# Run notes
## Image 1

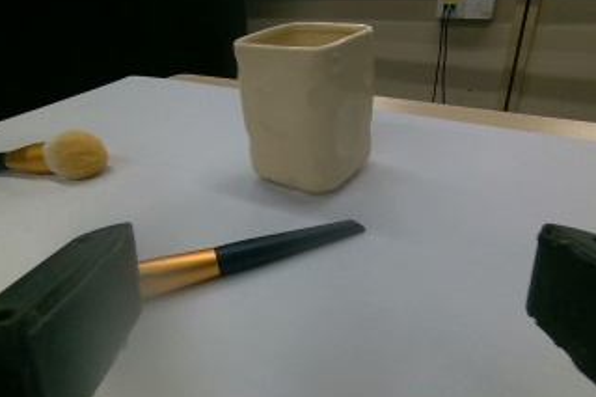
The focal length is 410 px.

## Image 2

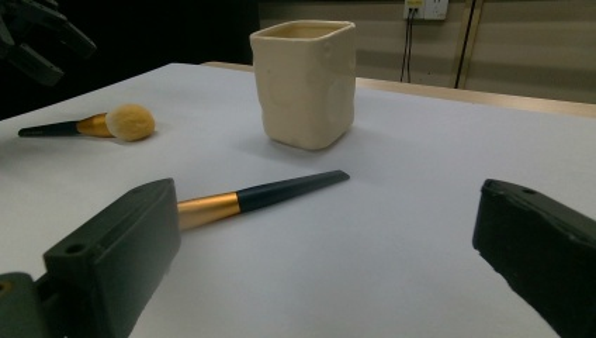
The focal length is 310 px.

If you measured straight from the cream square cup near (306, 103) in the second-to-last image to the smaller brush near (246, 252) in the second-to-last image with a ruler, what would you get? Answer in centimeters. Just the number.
10.4
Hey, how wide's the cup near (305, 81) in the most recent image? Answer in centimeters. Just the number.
9.7
